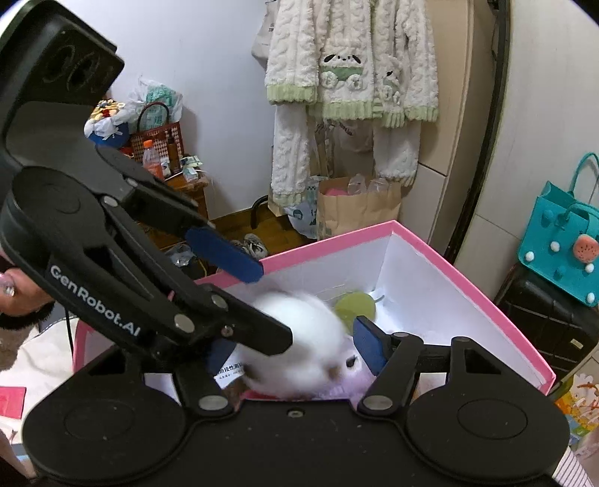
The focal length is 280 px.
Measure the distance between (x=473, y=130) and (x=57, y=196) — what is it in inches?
44.92

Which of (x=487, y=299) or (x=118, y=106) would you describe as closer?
(x=487, y=299)

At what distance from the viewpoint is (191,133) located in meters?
1.111

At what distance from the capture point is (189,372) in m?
0.075

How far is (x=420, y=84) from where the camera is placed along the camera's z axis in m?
0.678

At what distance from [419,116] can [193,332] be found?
91.2 centimetres

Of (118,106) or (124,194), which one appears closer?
(124,194)

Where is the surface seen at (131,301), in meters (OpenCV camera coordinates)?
(-0.046, 0.011, 0.069)

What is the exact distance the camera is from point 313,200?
109.7cm

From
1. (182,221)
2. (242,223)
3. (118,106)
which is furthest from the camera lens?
(242,223)

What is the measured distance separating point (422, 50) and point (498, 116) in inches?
12.06

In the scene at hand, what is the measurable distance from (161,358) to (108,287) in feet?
0.090

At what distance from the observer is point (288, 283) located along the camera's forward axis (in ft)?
0.766

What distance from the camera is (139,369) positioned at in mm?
72

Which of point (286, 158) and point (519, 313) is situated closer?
point (519, 313)

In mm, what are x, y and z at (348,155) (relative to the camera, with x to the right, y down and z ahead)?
(251, -486, 1214)

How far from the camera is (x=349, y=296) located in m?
0.279

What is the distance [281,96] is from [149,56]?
2.391ft

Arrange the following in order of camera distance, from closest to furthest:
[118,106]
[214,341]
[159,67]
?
[214,341] < [118,106] < [159,67]

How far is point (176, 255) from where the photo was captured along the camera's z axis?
908 mm

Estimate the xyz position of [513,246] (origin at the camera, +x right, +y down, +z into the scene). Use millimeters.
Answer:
(697, -45, 687)

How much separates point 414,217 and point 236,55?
3.508ft

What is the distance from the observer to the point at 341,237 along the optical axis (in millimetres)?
231
